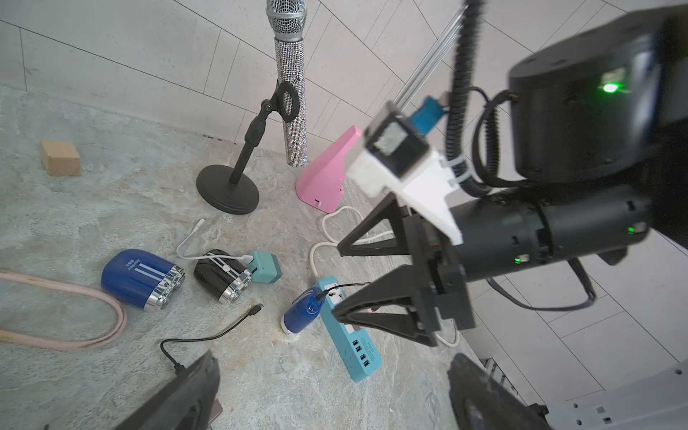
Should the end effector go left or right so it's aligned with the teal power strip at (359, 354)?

Right

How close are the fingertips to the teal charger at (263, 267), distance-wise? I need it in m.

0.29 m

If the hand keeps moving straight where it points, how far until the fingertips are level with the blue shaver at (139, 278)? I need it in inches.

6 in

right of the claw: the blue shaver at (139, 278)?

No

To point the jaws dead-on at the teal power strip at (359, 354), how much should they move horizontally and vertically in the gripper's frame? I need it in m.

Right: 0.04 m and down: 0.26 m

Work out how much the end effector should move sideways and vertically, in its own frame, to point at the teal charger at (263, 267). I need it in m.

Left: 0.11 m and down: 0.13 m

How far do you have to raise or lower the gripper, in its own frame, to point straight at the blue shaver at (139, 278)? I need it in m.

Down: 0.08 m

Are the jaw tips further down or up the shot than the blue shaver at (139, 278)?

Down

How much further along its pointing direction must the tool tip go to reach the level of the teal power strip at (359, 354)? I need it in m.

0.19 m

